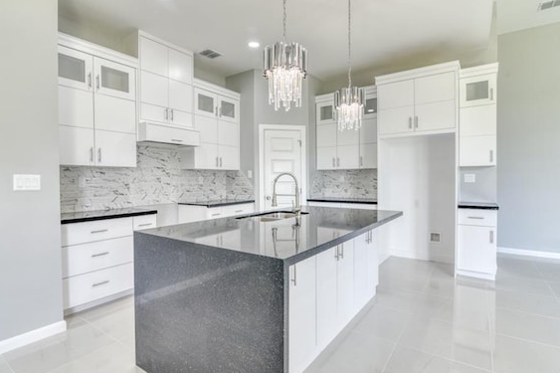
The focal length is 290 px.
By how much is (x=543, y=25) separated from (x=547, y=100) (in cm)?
106

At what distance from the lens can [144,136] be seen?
10.5 ft

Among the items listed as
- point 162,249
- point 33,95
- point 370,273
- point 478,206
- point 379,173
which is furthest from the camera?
point 379,173

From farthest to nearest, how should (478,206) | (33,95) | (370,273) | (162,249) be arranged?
(478,206)
(370,273)
(33,95)
(162,249)

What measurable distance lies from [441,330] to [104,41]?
439 centimetres

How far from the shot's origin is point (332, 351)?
206 cm

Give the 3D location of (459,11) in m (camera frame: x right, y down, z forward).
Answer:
(1.83, -1.80, 3.05)

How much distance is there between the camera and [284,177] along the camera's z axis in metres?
4.67

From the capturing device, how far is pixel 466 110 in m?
3.69

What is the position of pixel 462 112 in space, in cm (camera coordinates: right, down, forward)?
(226, -92, 370)

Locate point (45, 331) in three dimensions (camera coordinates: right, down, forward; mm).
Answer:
(-1801, 1113, 2233)

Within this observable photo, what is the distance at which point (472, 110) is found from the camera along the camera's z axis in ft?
12.0

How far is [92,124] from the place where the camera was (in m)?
2.85

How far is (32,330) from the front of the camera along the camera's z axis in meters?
2.18

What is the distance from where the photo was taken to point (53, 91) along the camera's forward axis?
2.28 meters

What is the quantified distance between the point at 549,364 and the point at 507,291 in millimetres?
1369

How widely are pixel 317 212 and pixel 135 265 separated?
1.53 meters

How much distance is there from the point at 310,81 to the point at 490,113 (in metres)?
2.56

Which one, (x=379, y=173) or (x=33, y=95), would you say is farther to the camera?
(x=379, y=173)

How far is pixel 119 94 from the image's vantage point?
3085 millimetres

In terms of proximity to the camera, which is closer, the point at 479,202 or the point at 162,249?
the point at 162,249

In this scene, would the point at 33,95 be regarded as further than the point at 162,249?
Yes

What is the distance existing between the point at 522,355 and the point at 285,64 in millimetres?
2527
